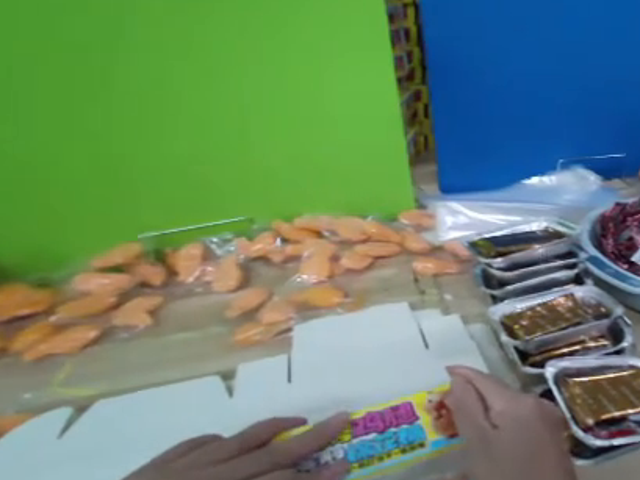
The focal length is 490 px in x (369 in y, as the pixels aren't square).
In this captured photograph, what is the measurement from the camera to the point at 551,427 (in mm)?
268

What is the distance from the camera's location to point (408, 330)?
567 mm

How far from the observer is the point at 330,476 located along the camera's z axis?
0.988 feet

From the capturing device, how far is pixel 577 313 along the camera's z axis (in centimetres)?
46.8

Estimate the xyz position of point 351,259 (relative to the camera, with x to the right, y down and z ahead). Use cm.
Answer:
(4.6, 3.7, 73.5)

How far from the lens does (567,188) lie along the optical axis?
2.756ft

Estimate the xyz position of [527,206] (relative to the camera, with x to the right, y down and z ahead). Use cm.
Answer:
(36.6, -7.8, 84.3)

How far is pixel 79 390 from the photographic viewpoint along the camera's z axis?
62.0 cm

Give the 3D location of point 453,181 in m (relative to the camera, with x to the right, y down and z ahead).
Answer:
(0.239, -0.143, 0.898)

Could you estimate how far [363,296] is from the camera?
2.230 ft

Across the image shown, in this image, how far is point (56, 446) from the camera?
0.553 metres

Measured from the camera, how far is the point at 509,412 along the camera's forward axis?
0.911 feet

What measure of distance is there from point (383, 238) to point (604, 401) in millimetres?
446
